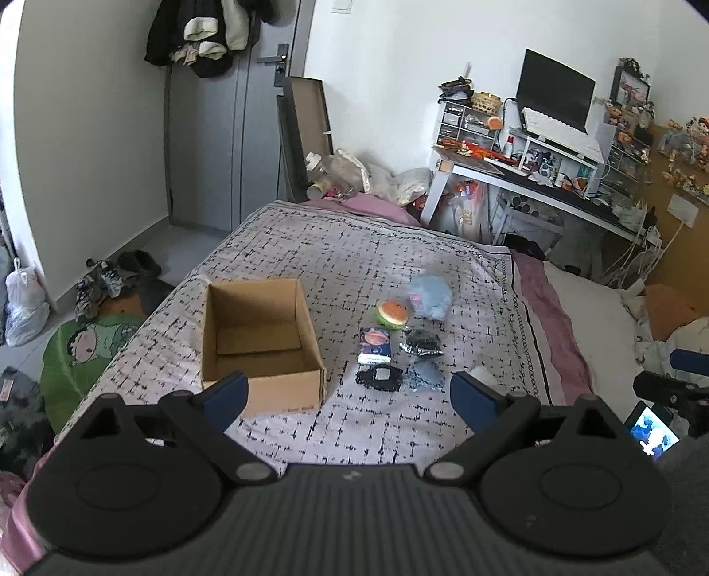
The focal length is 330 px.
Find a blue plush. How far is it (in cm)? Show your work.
Pixel: (428, 295)
Edges: (425, 319), (434, 275)
Span in pixels = √((434 − 425)² + (319 − 275)²) = 45 px
Real span ≈ 8.5 cm
Distance = focal length × real span ÷ span in pixels = 330 × 8.5 ÷ 45 = 62.3 cm
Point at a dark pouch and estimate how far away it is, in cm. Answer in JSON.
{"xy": [421, 343], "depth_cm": 53.0}
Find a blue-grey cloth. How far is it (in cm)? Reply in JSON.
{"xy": [425, 377], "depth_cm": 49.7}
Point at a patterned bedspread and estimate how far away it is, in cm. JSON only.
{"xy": [336, 262], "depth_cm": 77.5}
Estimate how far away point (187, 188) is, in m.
1.628
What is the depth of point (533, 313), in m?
0.721
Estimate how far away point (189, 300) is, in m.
0.587
